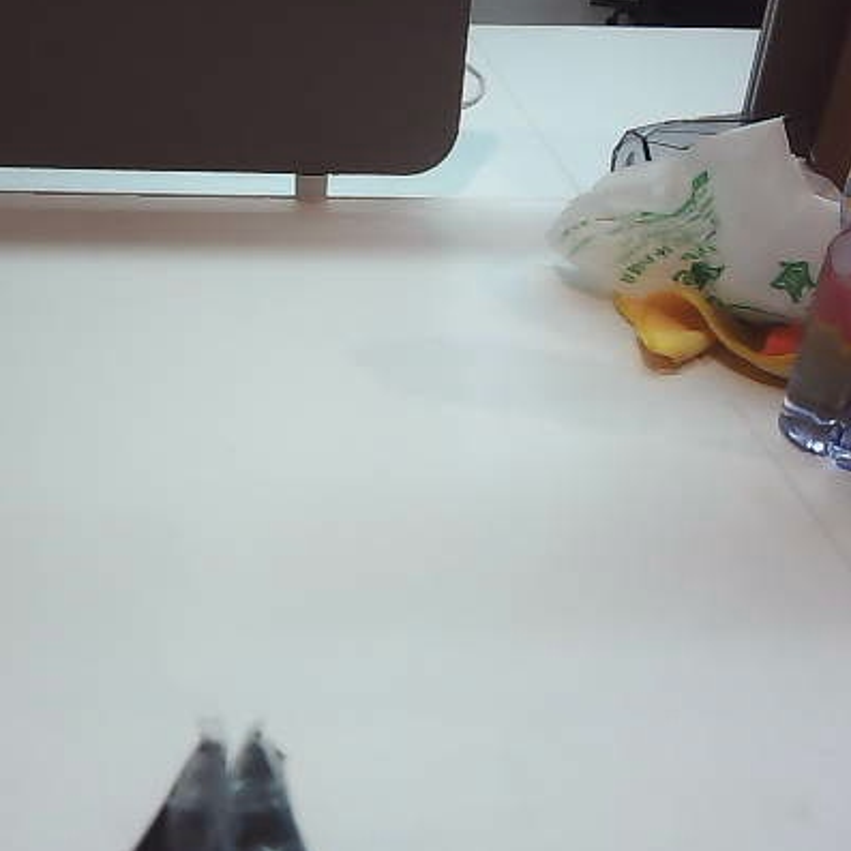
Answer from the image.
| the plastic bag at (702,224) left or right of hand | Right |
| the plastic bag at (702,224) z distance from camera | 18.2 inches |
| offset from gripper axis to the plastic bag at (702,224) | 7.2 inches to the right / 3.8 inches down |
